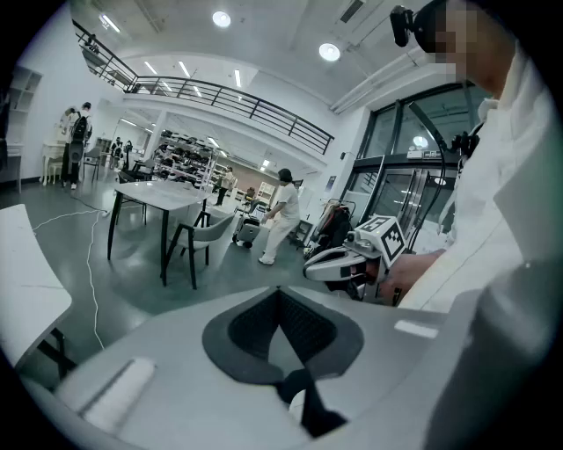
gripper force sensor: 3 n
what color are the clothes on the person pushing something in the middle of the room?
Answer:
they're wearing white or very light clothes.
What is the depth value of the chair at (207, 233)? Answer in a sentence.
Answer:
As far as I can tell, the chair at (207, 233) is 1.07 m from the camera.
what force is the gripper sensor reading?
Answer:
3 n
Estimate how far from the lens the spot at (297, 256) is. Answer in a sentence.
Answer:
The distance between the camera and the spot at (297, 256) comes out to 3.34 m.
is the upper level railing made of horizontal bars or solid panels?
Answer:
bars
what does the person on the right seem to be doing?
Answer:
they seem to be holding a hand-held gripper device with a marker cube on it, maybe to record a demonstration.
